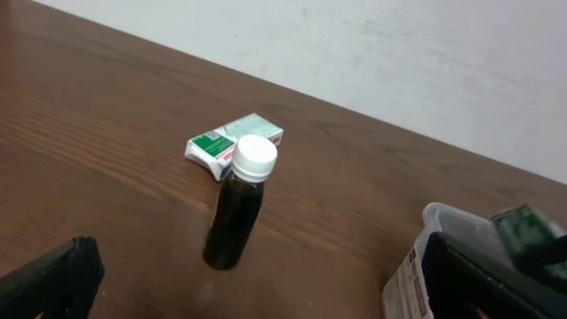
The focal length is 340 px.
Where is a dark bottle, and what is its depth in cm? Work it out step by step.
Position in the image: (255, 154)
Edge pixels: (218, 196), (259, 209)
Apparent span = √((259 − 218)² + (209 − 196)²) = 43 px
Real span ≈ 3.1 cm
Depth = focal length × real span / apparent span = 340 × 3.1 / 43 = 24.5 cm
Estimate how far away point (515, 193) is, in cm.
53.5
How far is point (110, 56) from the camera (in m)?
0.54
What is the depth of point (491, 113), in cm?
57.4
